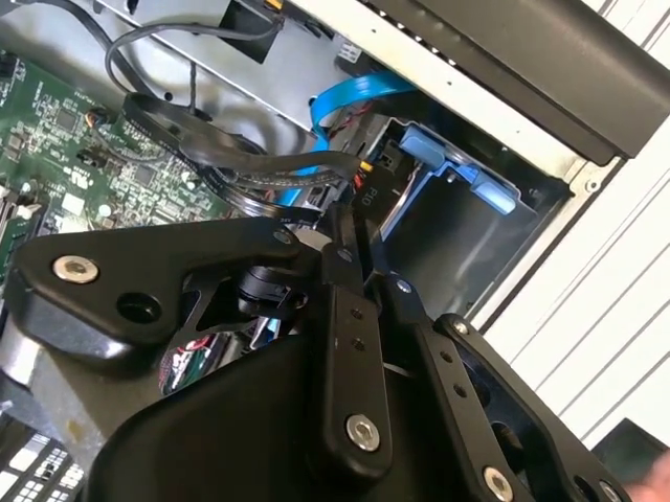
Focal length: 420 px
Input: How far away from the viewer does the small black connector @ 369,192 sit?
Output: 15.8 cm
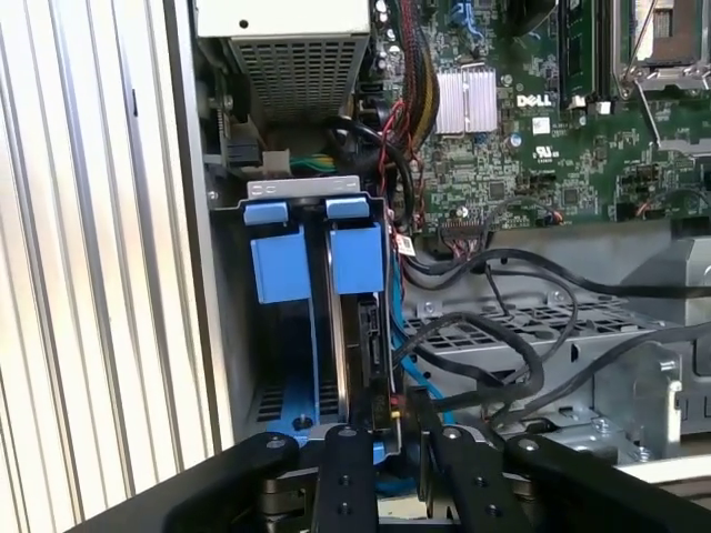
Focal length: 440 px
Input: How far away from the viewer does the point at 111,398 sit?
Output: 32.1 cm
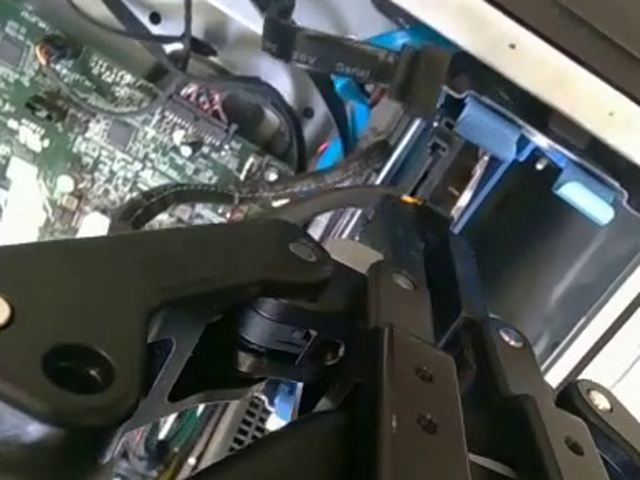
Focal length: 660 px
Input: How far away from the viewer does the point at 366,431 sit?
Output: 8.2 cm
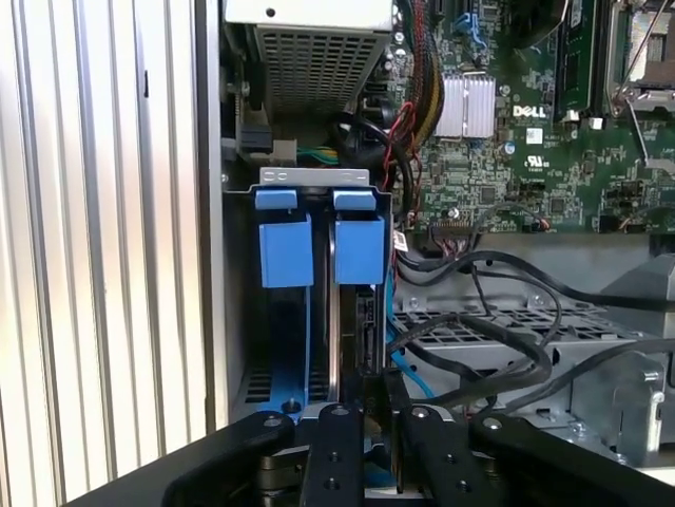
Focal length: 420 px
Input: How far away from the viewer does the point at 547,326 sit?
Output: 28.4 cm
